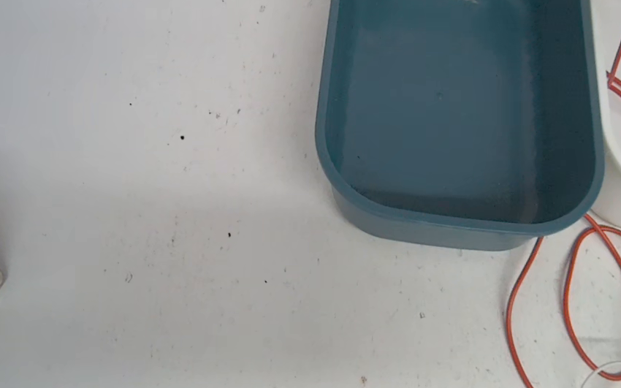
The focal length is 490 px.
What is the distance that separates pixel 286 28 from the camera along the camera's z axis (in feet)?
1.34

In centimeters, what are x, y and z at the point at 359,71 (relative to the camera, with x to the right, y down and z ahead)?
(4.0, -8.9, 38.2)

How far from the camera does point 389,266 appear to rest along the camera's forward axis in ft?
1.07

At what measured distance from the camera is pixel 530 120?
0.37m

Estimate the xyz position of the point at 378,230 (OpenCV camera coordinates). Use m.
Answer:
(0.046, 0.023, 0.322)

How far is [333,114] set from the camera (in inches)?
12.89

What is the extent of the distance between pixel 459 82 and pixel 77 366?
0.33 m

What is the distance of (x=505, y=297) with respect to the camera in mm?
320

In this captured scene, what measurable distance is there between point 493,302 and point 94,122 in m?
0.31

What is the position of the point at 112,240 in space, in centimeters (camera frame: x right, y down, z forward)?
(-13.1, 2.9, 33.0)

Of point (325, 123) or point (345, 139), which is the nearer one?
point (325, 123)

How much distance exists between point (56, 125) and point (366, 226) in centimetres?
23.8

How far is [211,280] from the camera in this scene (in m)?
0.32

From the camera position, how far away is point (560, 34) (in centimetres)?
35.2

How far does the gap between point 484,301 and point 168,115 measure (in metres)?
0.26

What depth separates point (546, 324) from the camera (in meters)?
0.31

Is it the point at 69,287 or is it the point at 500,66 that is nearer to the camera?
the point at 69,287

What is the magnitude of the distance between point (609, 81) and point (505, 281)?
183mm

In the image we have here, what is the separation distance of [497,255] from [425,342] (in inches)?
3.04

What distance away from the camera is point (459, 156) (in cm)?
35.9

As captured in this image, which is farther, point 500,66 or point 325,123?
point 500,66
